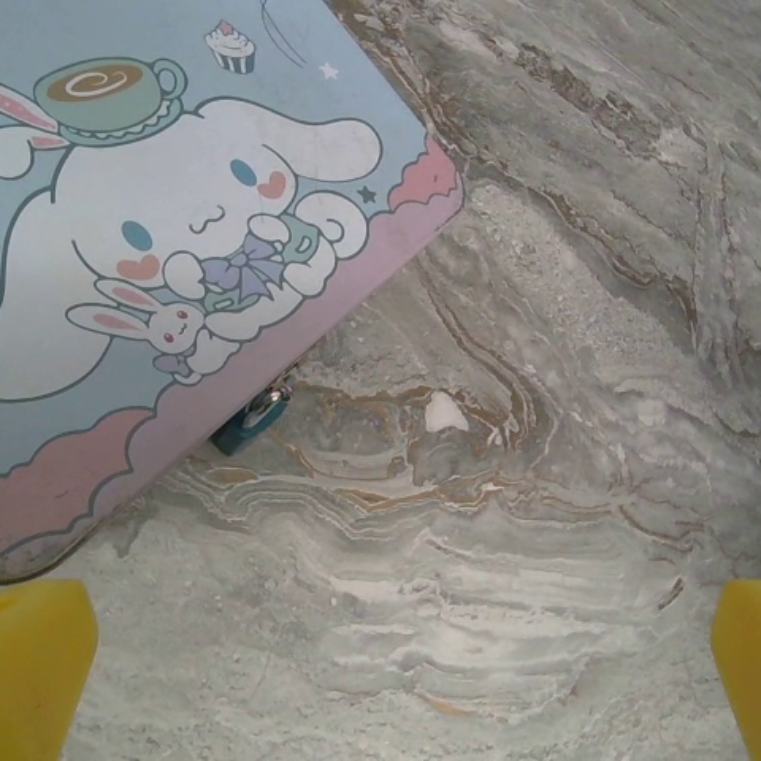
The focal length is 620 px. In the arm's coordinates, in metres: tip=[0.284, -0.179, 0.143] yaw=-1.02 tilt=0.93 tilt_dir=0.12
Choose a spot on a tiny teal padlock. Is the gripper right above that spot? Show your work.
Tiny teal padlock: pixel (256, 420)
Spot straight below the gripper: (205, 618)
Error right in the image ≈ 0.005 m
Error up in the image ≈ 0.060 m
Image right, in the arm's axes = (cos(yaw), sin(yaw)) = (cos(-1.02), sin(-1.02)) = (0.523, -0.852)
Image up, in the arm's axes = (-sin(yaw), cos(yaw)) = (0.852, 0.523)
Move = error right × image right + error up × image up = 0.005 × (0.523, -0.852) + 0.060 × (0.852, 0.523) = (0.054, 0.027) m
New position = tip + move = (0.284, -0.179) + (0.054, 0.027) = (0.338, -0.152) m
Length of the move = √(0.054² + 0.027²) = 0.060 m
Lined up (within 0.02 m)? 0.060 ≥ 0.02, so no
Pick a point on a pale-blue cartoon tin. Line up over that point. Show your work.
Pale-blue cartoon tin: pixel (148, 238)
Spot straight below the gripper: (205, 618)
Error right in the image ≈ -0.040 m
Error up in the image ≈ 0.083 m
Image right, in the arm's axes = (cos(yaw), sin(yaw)) = (cos(-1.02), sin(-1.02)) = (0.523, -0.852)
Image up, in the arm's axes = (-sin(yaw), cos(yaw)) = (0.852, 0.523)
Move = error right × image right + error up × image up = -0.040 × (0.523, -0.852) + 0.083 × (0.852, 0.523) = (0.050, 0.077) m
New position = tip + move = (0.284, -0.179) + (0.050, 0.077) = (0.334, -0.102) m
Length of the move = √(0.050² + 0.077²) = 0.092 m
Lined up before the move (within 0.02 m)? 0.092 ≥ 0.02, so no
